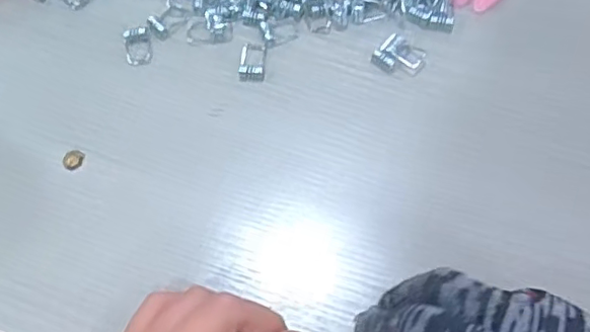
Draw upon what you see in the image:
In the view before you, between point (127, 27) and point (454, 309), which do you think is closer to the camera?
point (454, 309)

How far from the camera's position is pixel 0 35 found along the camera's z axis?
364 mm

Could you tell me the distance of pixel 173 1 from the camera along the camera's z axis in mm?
366

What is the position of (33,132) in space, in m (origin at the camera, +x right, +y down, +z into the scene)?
(-0.149, -0.019, 0.341)

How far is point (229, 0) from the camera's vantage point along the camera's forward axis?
1.188 feet

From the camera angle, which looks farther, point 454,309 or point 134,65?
point 134,65

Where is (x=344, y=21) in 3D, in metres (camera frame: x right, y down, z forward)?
(0.029, -0.086, 0.355)

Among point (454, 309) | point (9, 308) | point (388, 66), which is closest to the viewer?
point (454, 309)

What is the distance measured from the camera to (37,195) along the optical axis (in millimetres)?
324

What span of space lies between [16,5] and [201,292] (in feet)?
0.756

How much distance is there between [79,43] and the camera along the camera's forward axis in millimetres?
360

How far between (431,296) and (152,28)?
22.8 centimetres

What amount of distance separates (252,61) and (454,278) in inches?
7.10

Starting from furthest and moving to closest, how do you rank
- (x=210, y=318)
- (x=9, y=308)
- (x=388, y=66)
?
(x=388, y=66) → (x=9, y=308) → (x=210, y=318)

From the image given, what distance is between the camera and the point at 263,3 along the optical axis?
35.9cm

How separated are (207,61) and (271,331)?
0.544 feet

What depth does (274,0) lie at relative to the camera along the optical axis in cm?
35.8

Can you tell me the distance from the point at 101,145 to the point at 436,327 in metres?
0.213

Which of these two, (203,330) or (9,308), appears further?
(9,308)

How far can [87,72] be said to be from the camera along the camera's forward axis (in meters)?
0.352

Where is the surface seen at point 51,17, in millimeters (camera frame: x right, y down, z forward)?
(-150, -91, 369)

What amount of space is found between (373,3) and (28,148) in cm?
21.5

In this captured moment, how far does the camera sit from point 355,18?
0.355m
